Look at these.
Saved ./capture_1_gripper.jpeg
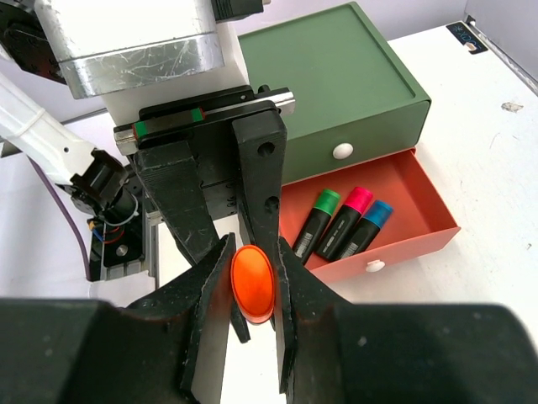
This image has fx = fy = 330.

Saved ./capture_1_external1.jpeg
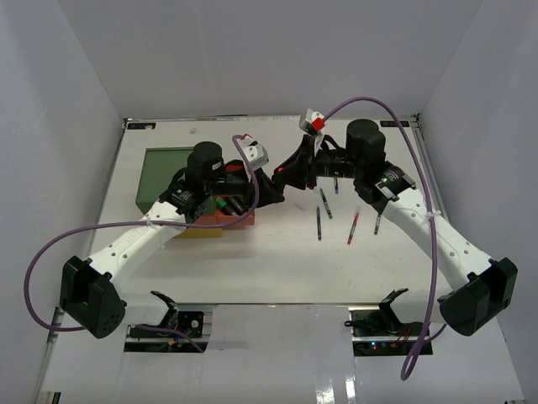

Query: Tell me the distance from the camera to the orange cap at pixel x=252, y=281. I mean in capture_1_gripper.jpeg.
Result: It's 12 centimetres away.
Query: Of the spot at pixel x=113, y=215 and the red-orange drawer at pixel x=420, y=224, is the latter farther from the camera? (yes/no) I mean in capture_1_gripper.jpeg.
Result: no
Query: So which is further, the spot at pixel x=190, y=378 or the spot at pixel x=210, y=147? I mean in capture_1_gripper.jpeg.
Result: That's the spot at pixel x=210, y=147.
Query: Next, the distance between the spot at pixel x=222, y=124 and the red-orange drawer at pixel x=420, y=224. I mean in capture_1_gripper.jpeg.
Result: Estimated: 34 centimetres.
